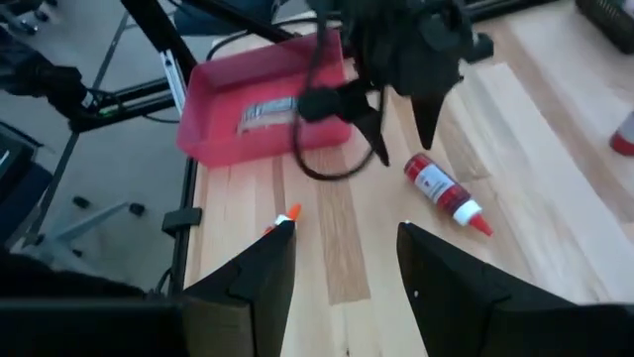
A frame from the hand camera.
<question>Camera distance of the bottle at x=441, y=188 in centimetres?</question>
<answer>The distance from the camera to the bottle at x=441, y=188 is 36.0 centimetres.</answer>
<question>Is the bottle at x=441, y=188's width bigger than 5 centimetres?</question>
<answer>no</answer>
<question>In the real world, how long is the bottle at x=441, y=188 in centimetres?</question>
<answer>From one end to the other, the bottle at x=441, y=188 is roughly 12.0 centimetres.</answer>
